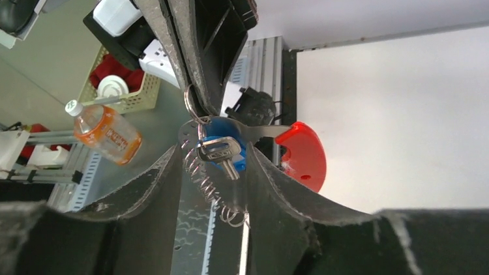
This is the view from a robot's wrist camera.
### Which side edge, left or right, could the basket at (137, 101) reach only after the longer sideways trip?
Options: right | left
right

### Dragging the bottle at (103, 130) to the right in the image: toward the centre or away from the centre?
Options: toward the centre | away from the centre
toward the centre

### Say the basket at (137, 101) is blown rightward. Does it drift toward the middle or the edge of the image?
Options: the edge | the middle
the middle

